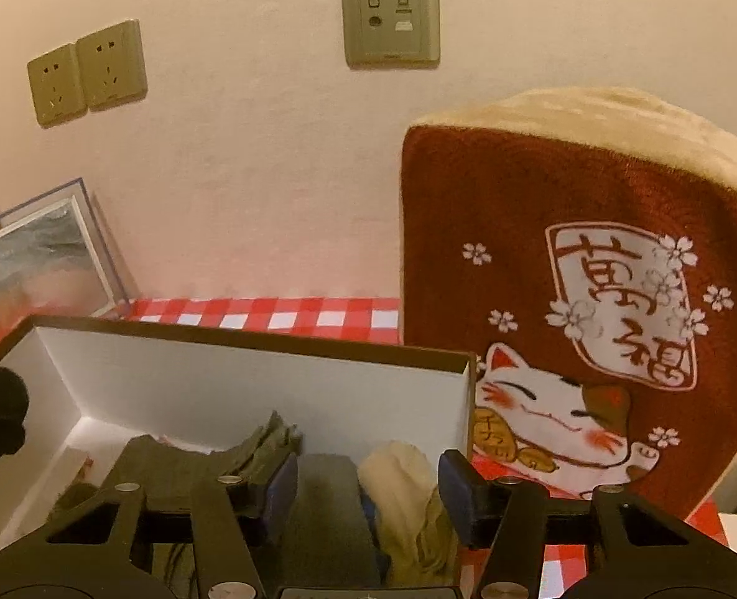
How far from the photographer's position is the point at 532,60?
36.3cm

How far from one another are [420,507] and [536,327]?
0.120m

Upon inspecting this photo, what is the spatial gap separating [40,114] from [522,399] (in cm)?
58.3

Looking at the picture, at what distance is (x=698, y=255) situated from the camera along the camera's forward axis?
167 mm

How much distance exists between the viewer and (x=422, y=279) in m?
0.277

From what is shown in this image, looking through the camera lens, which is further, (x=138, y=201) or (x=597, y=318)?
(x=138, y=201)

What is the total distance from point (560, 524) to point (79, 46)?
567 millimetres

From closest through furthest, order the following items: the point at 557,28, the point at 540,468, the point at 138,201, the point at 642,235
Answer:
1. the point at 642,235
2. the point at 540,468
3. the point at 557,28
4. the point at 138,201

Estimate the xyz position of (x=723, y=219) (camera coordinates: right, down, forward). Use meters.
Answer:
(0.149, -0.038, 0.153)

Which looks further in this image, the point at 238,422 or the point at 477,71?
the point at 477,71

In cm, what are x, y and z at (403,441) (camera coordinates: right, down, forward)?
(2.2, 8.6, 27.4)

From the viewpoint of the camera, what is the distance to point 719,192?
0.495ft

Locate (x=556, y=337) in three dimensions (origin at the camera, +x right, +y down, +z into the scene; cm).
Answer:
(10.0, 1.9, 23.4)

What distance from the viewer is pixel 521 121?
0.683ft

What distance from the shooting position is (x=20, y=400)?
181 mm

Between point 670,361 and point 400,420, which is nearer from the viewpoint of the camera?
point 670,361

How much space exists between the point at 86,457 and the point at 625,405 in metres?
0.395

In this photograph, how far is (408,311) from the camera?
0.295 m

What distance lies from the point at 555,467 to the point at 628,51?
0.369 m

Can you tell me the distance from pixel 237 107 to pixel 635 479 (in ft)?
1.478

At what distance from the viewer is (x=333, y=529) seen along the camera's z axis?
0.661 ft

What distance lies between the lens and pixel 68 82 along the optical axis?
40.2 cm

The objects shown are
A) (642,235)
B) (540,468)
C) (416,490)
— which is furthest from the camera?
(540,468)
